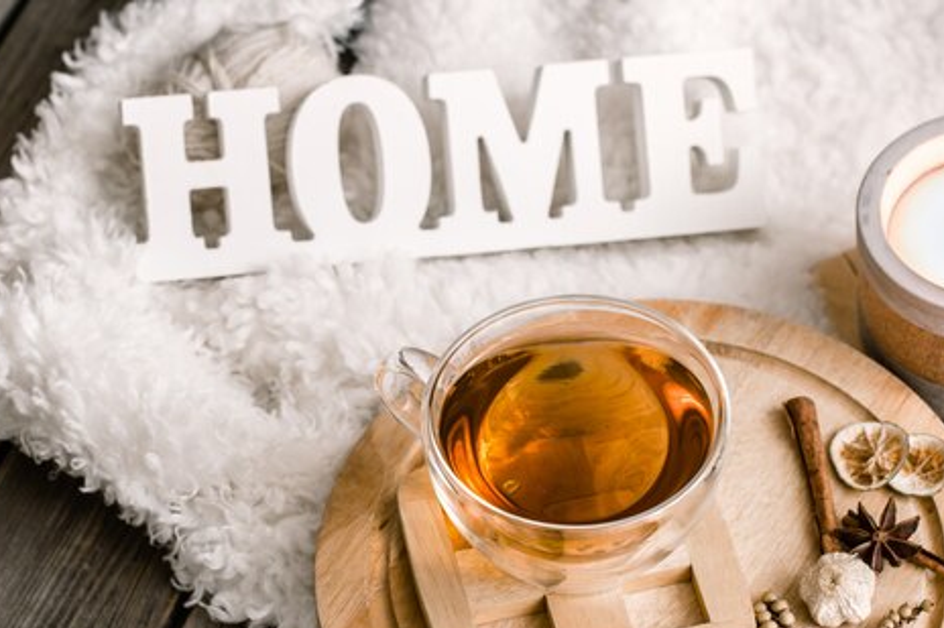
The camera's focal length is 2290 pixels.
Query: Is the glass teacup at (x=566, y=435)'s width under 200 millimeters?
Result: yep
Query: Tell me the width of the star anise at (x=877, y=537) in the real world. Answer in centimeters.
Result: about 2.8 centimeters
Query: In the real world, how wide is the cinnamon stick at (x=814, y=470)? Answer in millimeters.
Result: about 8 millimeters
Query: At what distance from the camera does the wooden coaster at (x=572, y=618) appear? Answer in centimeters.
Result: about 71.9 centimeters
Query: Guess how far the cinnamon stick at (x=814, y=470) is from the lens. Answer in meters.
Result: about 0.751 meters
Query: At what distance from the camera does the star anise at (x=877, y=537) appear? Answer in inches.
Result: about 28.9 inches
